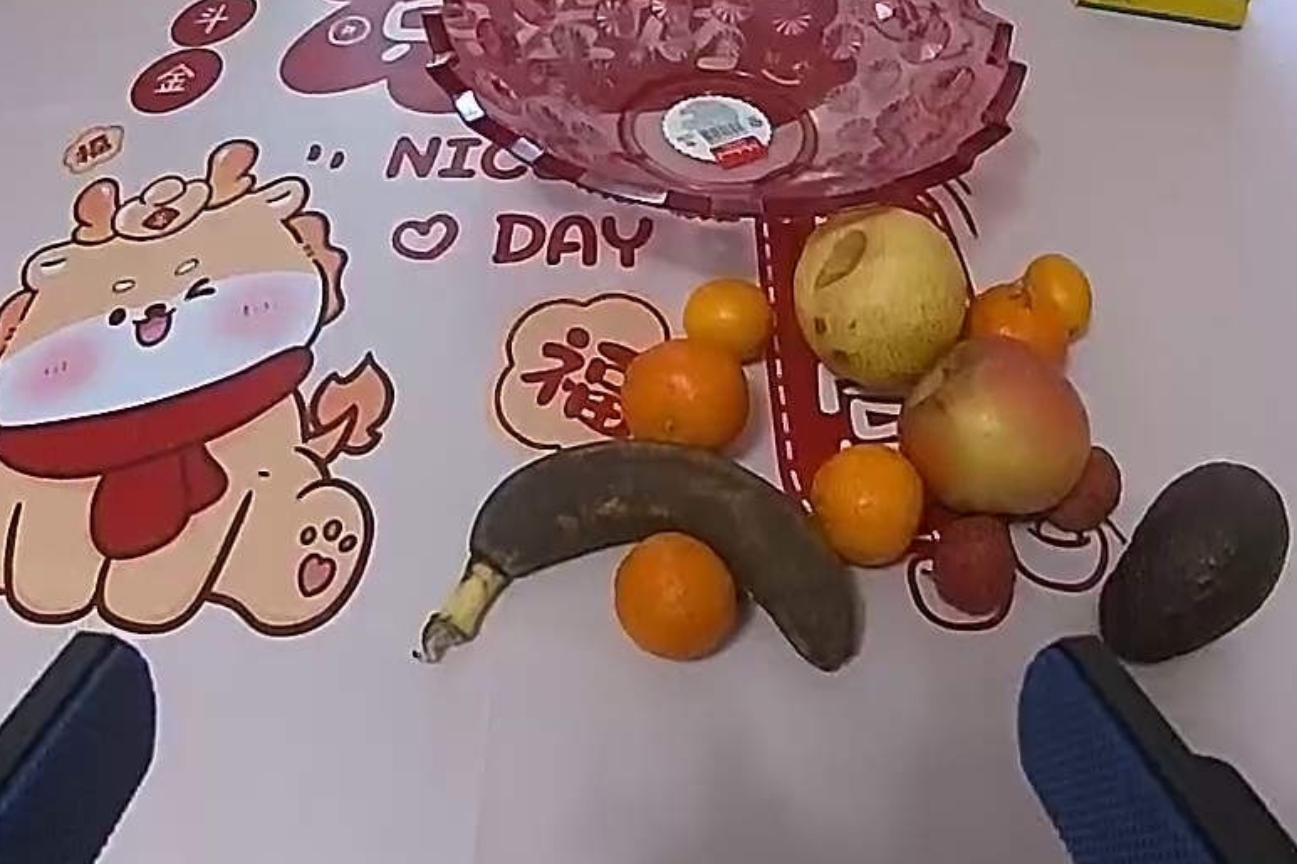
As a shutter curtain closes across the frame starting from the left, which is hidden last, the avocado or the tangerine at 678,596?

the avocado

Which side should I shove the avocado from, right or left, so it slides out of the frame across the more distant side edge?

right

